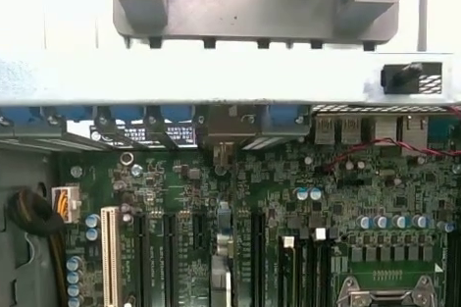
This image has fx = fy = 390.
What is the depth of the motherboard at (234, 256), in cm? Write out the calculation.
True size ≈ 27.2 cm
Endpoints: (66, 260), (448, 253)
Apparent size = sqrt((448 - 66)^2 + (260 - 253)^2) = 382 px
Distance = focal length * true size / apparent size = 390 * 27.2 / 382 = 27.8 cm
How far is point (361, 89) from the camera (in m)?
0.120
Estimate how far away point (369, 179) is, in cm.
27.2
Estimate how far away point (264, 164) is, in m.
0.271
